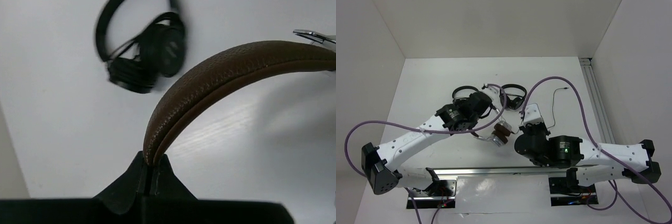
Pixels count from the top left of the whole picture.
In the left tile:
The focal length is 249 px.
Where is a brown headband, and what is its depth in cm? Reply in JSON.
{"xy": [239, 64], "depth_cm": 10.6}
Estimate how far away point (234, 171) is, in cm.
33.5
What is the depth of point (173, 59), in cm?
33.2
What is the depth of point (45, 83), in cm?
49.9
